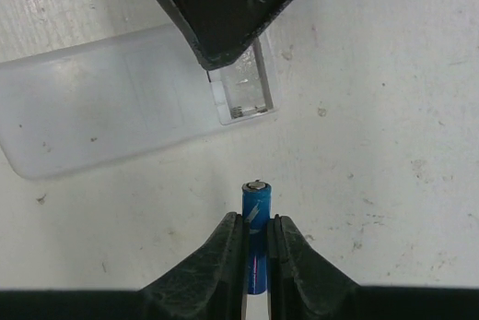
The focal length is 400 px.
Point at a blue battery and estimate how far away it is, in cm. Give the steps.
Pixel: (255, 211)
Edge pixels: (257, 181), (257, 294)
Apparent span = 294 − 181 = 113 px
True span ≈ 4.2 cm
Depth = focal length × true span ÷ apparent span = 400 × 4.2 ÷ 113 = 14.9 cm
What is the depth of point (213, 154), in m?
0.218
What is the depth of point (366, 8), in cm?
21.2
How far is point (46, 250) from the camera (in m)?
0.215
